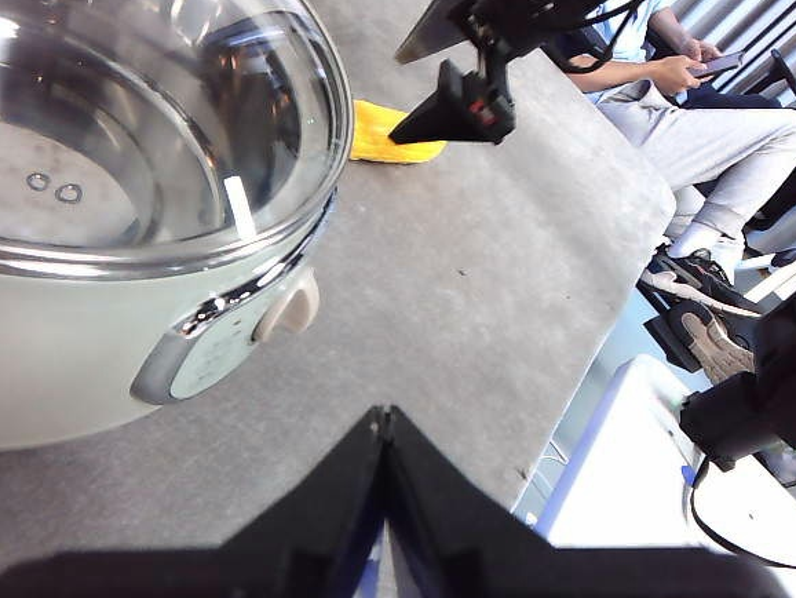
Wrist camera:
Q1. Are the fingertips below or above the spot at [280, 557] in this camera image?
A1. above

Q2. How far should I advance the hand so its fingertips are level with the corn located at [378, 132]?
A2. approx. 38.7 centimetres

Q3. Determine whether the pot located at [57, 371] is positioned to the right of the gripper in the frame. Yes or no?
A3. no

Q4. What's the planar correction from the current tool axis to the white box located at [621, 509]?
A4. 16.5 centimetres to the right; 21.6 centimetres down

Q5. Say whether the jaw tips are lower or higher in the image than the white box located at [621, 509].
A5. higher

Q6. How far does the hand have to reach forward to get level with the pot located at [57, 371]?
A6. approx. 5.9 centimetres

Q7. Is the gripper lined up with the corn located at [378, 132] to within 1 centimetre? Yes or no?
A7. no

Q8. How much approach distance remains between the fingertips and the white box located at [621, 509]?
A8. approx. 24.3 centimetres

